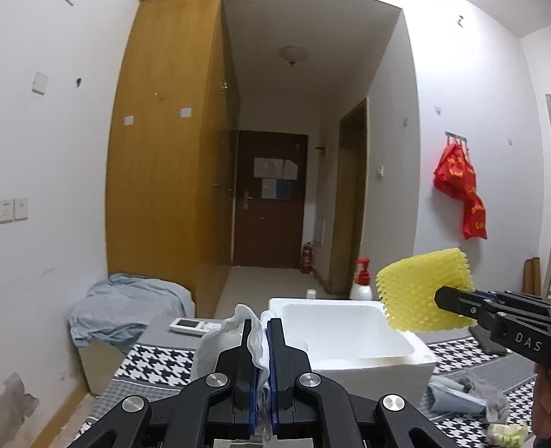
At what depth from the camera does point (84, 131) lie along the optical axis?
1098mm

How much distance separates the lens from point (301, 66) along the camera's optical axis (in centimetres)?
268.6

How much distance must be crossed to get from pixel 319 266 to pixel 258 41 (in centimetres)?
280.2

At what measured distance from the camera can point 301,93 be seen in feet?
11.636

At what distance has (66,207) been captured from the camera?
3.300 feet

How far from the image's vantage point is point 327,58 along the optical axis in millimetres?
2395

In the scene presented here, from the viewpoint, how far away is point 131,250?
144.2 centimetres

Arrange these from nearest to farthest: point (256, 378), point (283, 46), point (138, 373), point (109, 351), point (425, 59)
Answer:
point (256, 378)
point (138, 373)
point (109, 351)
point (425, 59)
point (283, 46)

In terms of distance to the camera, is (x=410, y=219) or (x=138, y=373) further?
(x=410, y=219)

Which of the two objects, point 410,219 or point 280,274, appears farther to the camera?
point 280,274

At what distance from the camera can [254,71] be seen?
9.449 feet

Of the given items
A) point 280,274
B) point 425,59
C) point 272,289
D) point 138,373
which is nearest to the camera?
point 138,373

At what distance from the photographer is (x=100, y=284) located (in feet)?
4.272

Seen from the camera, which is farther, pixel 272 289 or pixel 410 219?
pixel 272 289

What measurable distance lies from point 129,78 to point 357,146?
2243 millimetres

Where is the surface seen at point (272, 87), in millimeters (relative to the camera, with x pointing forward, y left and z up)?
(3415, 15, 1897)

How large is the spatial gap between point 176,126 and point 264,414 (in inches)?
61.65

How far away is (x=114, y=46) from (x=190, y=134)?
0.821 m

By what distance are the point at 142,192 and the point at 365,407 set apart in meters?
1.582

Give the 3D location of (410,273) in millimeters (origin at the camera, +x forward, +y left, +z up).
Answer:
(212, -118, -40)

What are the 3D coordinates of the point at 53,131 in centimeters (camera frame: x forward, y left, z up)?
(84.6, 96.1, 45.4)

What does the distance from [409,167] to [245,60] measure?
209.9 centimetres

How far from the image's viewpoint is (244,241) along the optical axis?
159.32 inches
